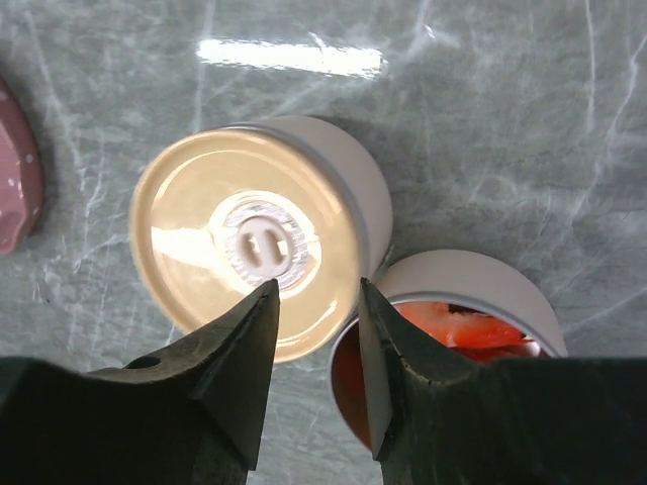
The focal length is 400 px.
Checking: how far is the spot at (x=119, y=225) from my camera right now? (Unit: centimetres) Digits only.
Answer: 31.8
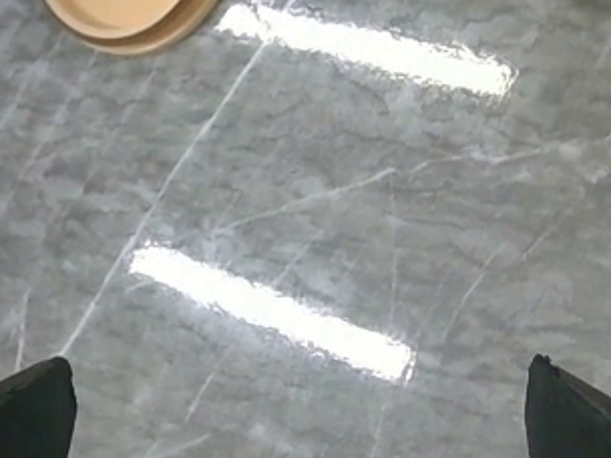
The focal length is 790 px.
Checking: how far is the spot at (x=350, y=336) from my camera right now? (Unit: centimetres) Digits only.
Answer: 34.6
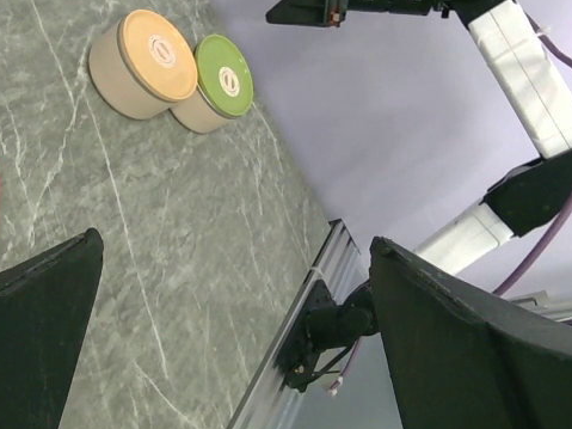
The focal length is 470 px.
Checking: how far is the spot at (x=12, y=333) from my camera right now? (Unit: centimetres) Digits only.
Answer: 9.3
